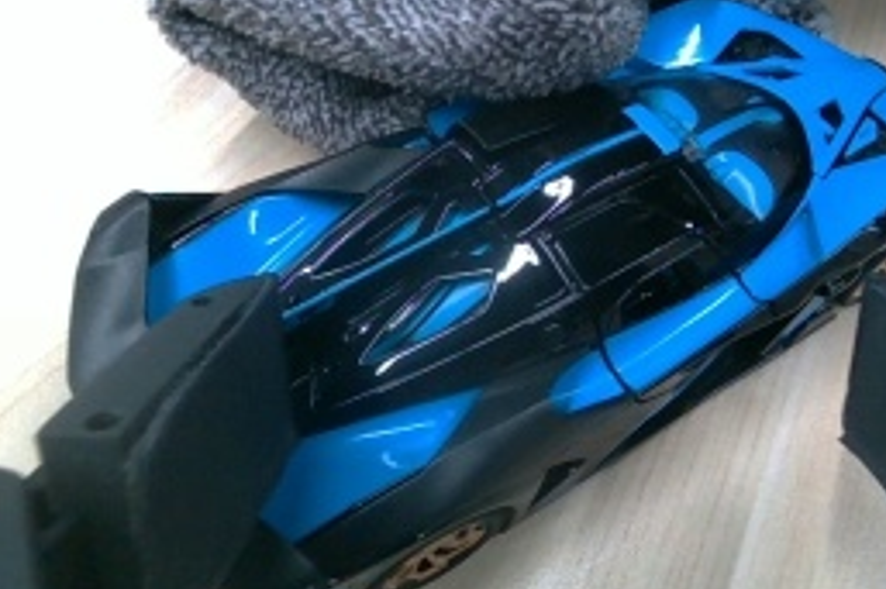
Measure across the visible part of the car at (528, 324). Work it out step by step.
True size: about 6.5 cm
Opposite edges: (452, 109), (582, 476)
Size in the image = sqrt((582 - 452)^2 + (476 - 109)^2) = 389 px
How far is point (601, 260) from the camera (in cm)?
11.0
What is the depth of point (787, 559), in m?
0.12
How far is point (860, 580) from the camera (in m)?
0.11
